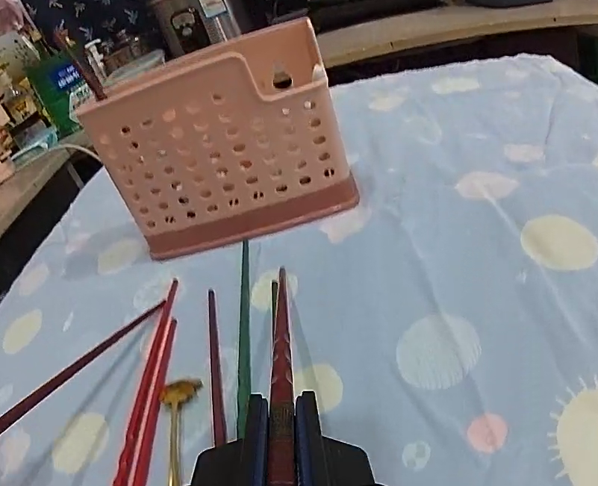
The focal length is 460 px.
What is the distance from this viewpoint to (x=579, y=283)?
233 millimetres

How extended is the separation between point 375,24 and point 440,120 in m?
0.464

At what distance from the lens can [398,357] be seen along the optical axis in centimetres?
23.6

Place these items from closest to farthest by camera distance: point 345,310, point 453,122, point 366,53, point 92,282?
point 345,310 < point 92,282 < point 453,122 < point 366,53

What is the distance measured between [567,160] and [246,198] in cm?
26.2

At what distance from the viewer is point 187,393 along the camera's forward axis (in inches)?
10.12

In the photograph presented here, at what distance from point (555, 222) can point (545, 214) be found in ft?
0.035

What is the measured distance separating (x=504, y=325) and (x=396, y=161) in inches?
8.04

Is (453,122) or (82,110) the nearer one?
(82,110)

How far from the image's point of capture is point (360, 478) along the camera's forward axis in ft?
0.269

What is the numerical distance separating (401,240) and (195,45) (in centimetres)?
83.6

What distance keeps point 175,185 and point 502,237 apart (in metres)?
0.241

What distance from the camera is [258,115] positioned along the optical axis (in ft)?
1.042

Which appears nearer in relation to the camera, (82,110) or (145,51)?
(82,110)

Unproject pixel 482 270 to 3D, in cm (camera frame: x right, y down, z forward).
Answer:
(11.1, 1.5, 26.5)

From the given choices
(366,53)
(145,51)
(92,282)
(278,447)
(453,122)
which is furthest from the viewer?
(145,51)

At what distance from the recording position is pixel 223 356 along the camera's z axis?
276 millimetres

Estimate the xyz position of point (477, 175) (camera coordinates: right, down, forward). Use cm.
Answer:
(14.0, -5.5, 34.5)

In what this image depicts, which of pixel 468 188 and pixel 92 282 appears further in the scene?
pixel 92 282

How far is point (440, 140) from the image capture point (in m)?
0.409

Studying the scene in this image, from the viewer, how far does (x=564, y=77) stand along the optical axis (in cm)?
46.3

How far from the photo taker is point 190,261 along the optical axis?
37.2 centimetres

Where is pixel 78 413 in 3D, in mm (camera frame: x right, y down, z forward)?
(-149, 112, 272)
